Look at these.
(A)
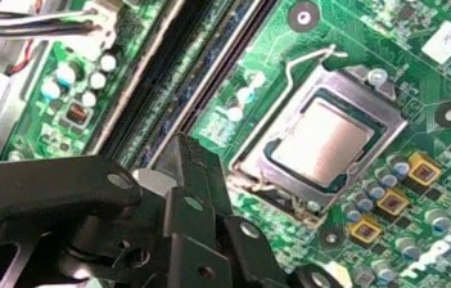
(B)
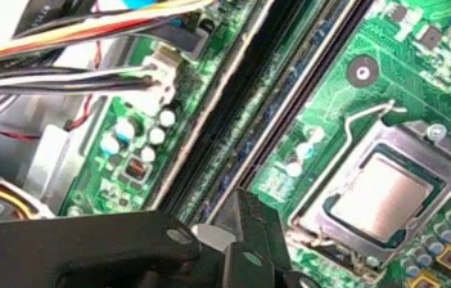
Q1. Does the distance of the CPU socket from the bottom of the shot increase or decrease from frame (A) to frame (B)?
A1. decrease

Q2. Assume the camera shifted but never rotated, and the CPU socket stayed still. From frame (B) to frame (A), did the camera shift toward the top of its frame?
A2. no

